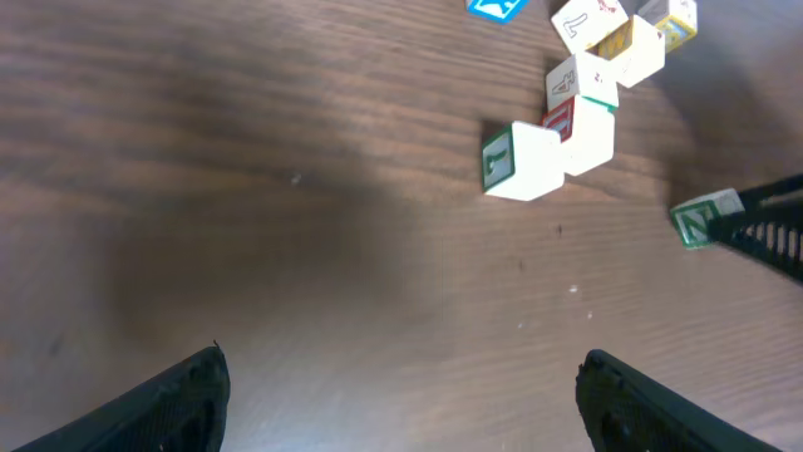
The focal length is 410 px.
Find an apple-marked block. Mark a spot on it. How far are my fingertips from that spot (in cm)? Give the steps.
Where the fingertips would meet: pixel (400, 371), depth ≈ 9.5 cm
Apple-marked block: pixel (581, 119), depth ≈ 22.6 cm
Ahead = object depth − fingertip depth = 22.6 − 9.5 = 13.1 cm
Right of the fingertips ≈ 10.0 cm
Down from the fingertips ≈ -9.4 cm
Straight-line distance = √(ahead² + right² + down²) = √(13.1² + 10.0² + (-9.4)²) = 19.0 cm
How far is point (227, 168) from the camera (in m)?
0.173
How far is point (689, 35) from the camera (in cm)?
30.8
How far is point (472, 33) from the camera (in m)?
0.250
